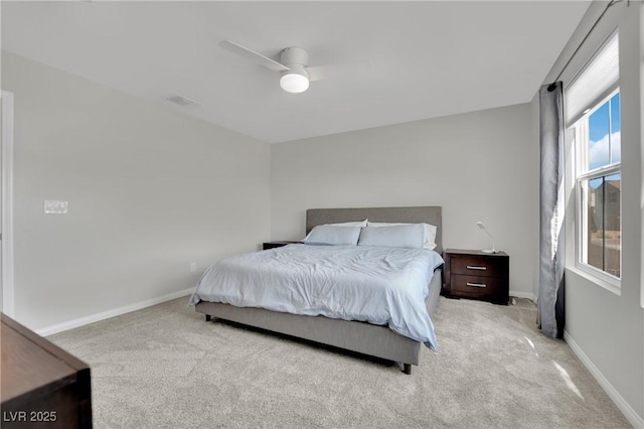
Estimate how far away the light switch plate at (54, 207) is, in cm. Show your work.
Endpoints: (43, 207), (68, 207)
True size ≈ 23.0 cm
Size in the image = 68 - 43 = 25 px
Focal length ≈ 280 px
Depth = focal length * true size / size in the image = 280 * 23.0 / 25 = 257.6 cm
